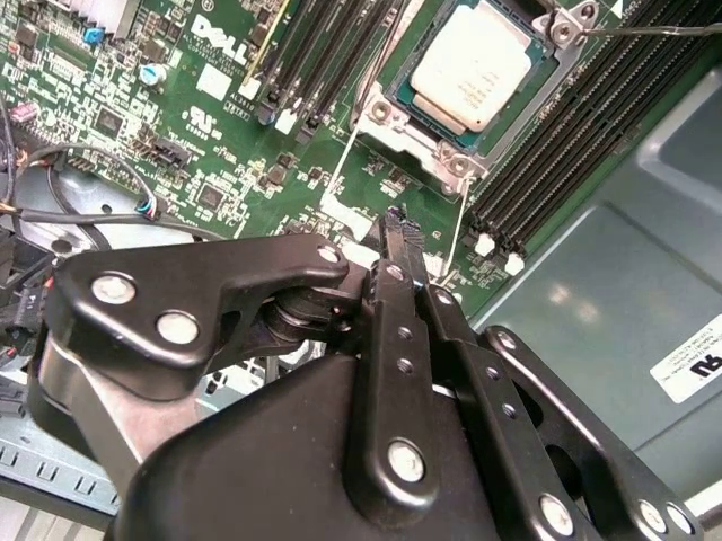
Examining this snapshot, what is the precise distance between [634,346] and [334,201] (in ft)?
0.489

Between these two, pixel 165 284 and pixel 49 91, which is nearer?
pixel 165 284

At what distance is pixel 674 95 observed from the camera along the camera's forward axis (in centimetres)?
20.6

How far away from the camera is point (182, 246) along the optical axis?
0.288ft

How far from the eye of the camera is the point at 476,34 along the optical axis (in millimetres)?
188

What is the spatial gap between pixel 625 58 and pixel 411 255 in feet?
0.476

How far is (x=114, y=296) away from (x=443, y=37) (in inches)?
6.87

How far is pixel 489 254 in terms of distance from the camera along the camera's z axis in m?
0.247

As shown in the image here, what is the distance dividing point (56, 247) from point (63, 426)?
22.5 centimetres

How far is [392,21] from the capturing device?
0.631 feet

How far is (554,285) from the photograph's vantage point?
0.730ft

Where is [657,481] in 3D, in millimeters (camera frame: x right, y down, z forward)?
(61, 44, 91)

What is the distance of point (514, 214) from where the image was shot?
0.231 metres

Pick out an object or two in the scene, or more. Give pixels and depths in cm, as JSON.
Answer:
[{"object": "cpu", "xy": [480, 62], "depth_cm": 19.3}]

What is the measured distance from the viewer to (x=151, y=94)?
20.9cm

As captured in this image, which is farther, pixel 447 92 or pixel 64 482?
pixel 64 482

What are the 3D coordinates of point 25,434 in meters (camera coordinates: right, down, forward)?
(-0.155, 0.077, 0.205)
